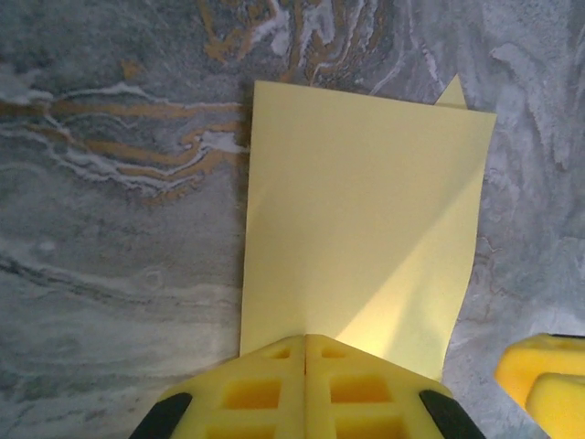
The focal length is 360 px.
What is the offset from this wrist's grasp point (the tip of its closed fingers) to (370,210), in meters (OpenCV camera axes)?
(0.018, -0.037, 0.003)

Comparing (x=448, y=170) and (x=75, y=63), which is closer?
(x=75, y=63)

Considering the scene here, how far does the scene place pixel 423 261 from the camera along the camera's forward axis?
121mm

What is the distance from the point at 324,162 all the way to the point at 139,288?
0.046m

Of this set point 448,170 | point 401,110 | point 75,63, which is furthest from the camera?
point 448,170

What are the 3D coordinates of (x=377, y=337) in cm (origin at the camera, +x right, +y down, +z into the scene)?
(2.6, 3.8, 11.4)

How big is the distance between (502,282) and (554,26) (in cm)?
11.4

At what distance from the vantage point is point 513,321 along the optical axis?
20.5cm

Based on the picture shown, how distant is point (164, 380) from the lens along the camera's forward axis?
0.231 feet

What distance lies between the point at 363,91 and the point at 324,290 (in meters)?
0.050

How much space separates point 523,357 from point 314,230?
0.377 ft

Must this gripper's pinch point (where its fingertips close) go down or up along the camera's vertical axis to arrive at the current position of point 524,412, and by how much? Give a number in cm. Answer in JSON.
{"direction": "down", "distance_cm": 12.0}

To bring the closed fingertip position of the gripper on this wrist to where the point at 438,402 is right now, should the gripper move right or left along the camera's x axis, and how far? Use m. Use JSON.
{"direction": "right", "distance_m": 0.022}

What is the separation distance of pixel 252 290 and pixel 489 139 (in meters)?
0.105

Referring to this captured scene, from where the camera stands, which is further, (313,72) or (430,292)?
(430,292)

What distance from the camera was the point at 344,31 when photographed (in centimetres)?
7.6

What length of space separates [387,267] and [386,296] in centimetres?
1.0

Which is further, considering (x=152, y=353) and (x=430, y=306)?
(x=430, y=306)

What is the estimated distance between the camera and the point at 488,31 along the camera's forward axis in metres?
0.112

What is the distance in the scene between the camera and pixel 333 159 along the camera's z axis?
0.271 ft

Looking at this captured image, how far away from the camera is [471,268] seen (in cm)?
14.8

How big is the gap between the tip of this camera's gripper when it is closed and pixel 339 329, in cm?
1.3

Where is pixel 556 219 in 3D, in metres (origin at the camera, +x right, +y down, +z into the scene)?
(0.152, 0.000, 0.208)

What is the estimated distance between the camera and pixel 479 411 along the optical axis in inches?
8.26

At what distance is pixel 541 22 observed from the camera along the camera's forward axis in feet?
0.435

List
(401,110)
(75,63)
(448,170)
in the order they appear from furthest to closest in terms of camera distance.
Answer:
(448,170) → (401,110) → (75,63)

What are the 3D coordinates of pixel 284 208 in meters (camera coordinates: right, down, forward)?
(-0.003, -0.003, 0.077)
